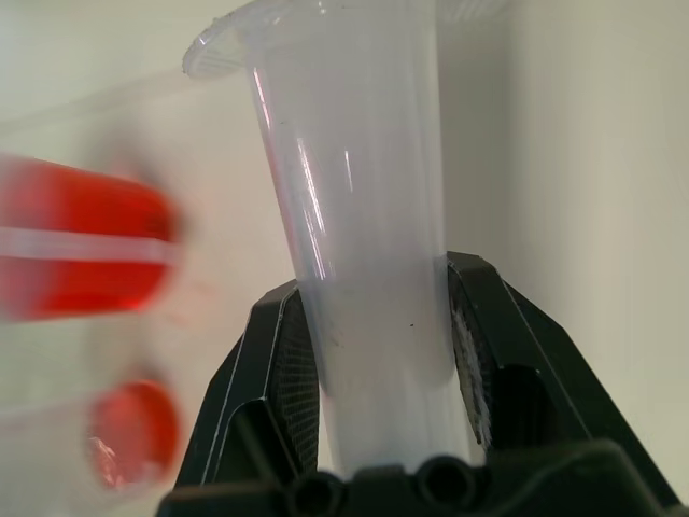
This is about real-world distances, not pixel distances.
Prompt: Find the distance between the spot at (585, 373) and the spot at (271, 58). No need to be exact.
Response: 7 centimetres

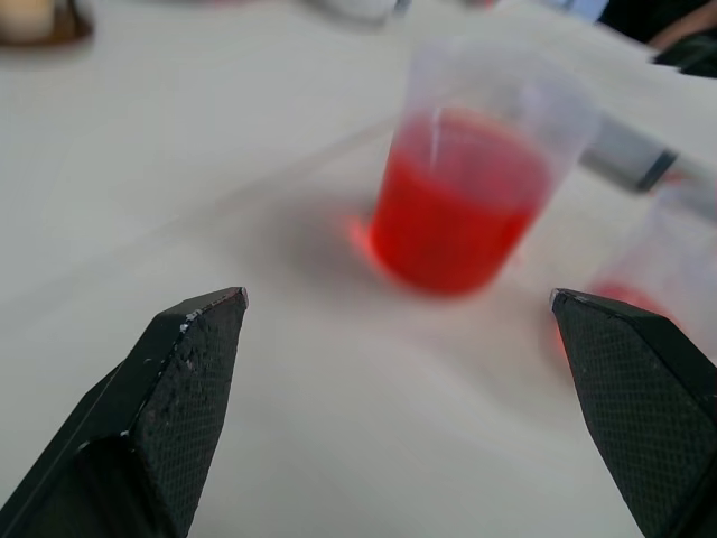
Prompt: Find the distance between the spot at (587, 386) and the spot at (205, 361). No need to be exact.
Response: 7 centimetres

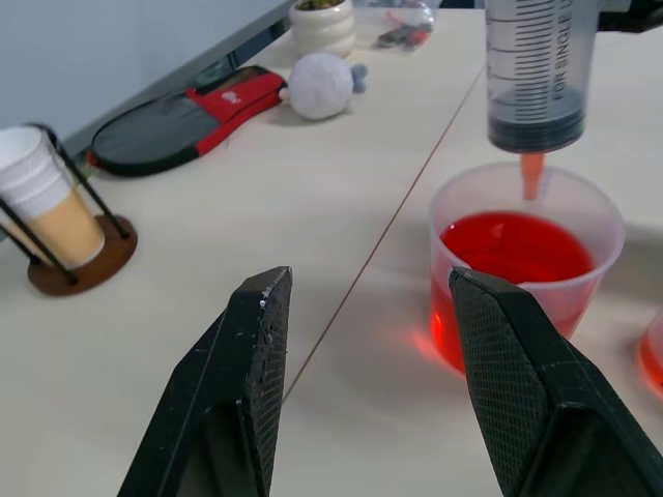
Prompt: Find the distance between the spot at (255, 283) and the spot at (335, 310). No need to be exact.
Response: 22 centimetres

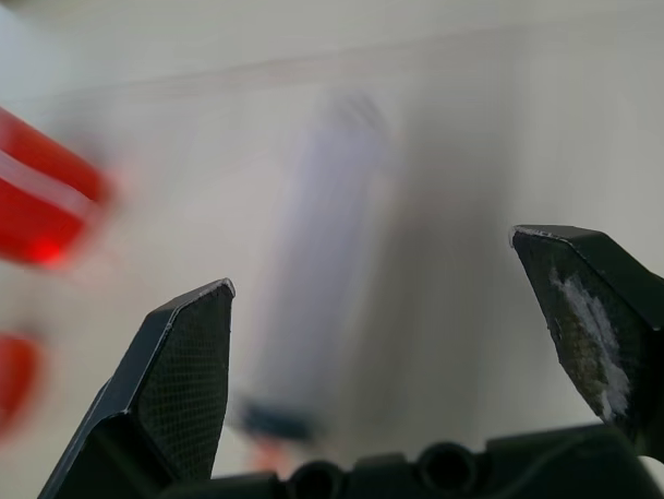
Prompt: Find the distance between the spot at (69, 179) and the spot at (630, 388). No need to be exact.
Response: 29 centimetres

